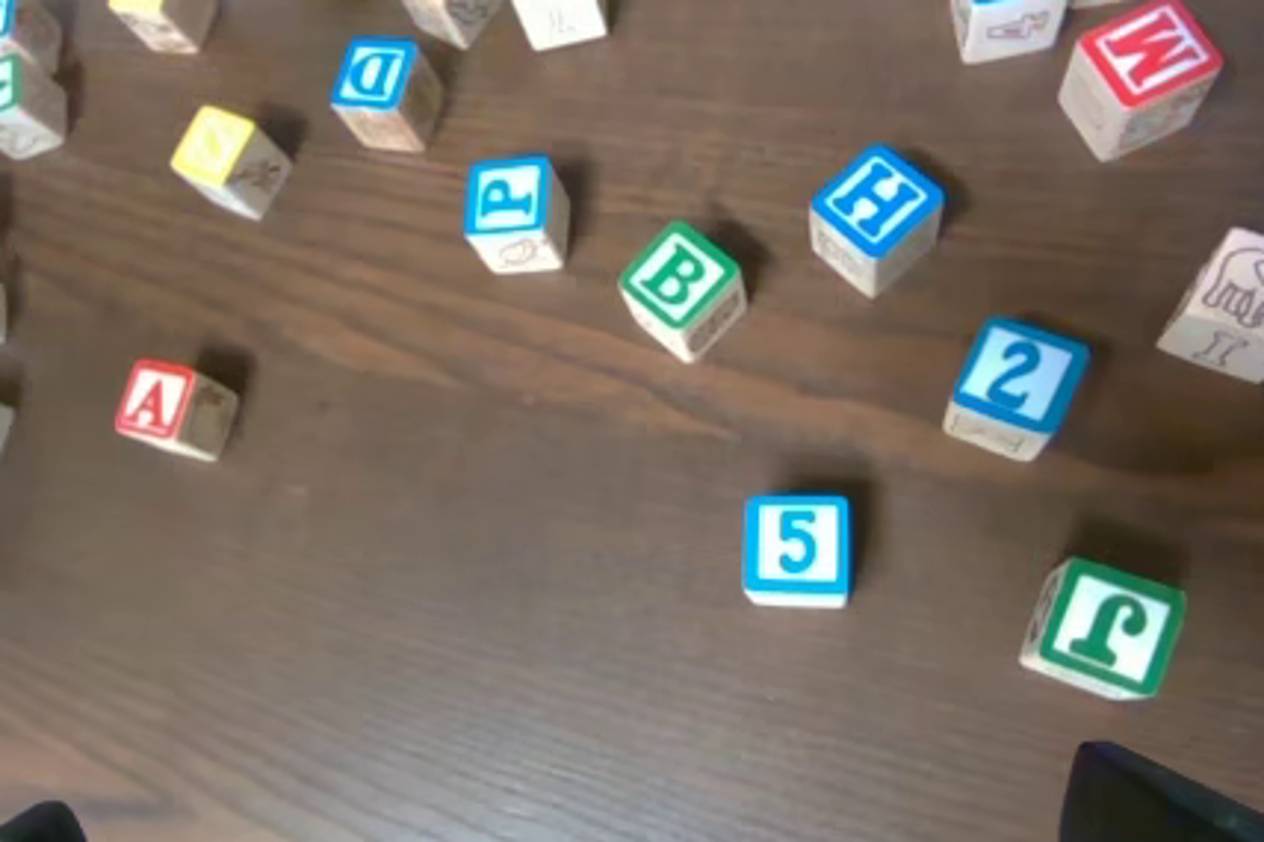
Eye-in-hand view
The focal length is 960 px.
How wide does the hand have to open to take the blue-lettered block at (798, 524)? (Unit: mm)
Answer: 30 millimeters
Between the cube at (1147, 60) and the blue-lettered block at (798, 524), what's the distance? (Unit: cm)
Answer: 17.4 centimeters
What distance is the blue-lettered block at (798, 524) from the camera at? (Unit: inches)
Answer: 11.2 inches
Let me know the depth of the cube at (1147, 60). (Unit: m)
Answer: 0.284 meters
